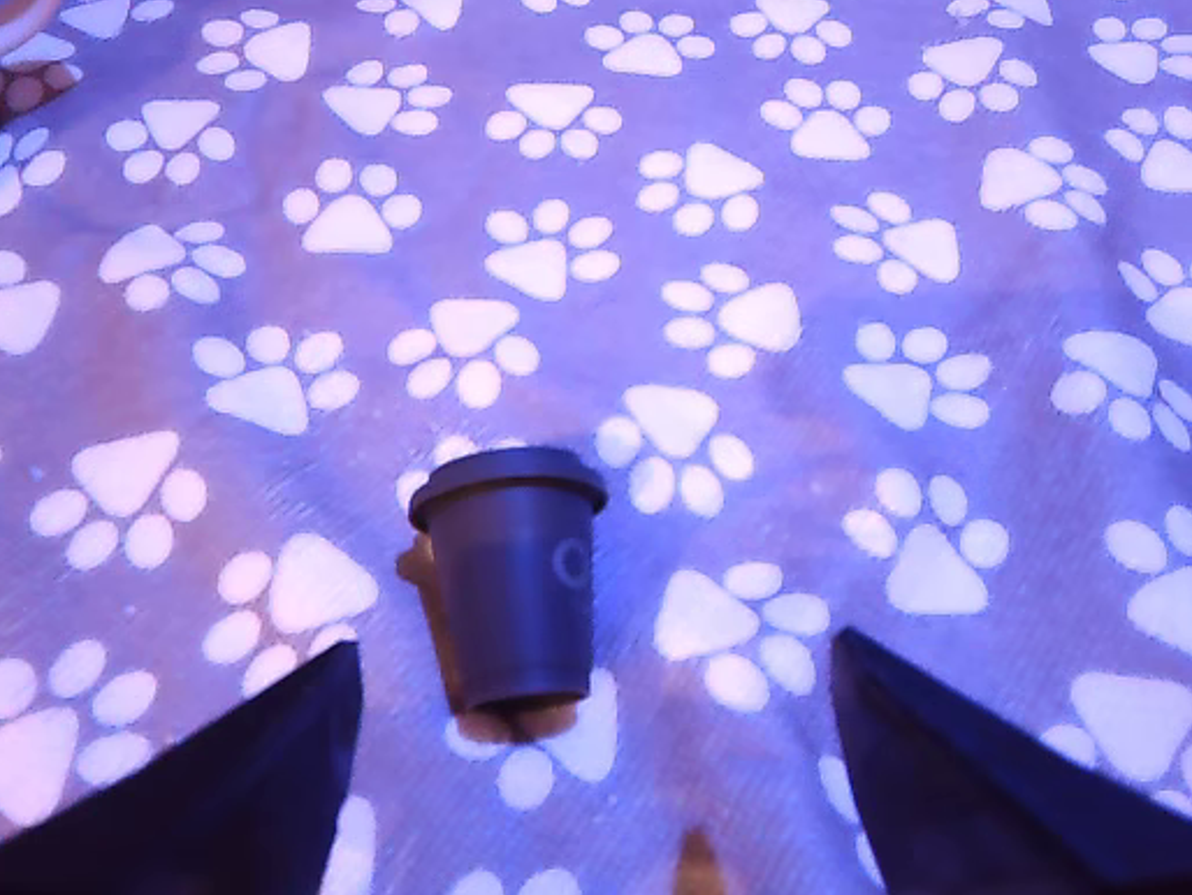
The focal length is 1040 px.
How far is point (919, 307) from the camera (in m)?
0.240
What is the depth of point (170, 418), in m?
0.218
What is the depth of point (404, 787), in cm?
17.8
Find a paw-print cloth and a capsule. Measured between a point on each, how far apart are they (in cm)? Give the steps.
Paw-print cloth: at (963, 221), depth ≈ 25.5 cm
Capsule: at (509, 578), depth ≈ 17.4 cm
Difference in the image plane ≈ 13.1 cm
Depth difference = 25.5 − 17.4 = 8.1 cm
Straight-line distance = √(difference in the image plane² + depth difference²) = √(13.1² + 8.1²) = 15.4 cm
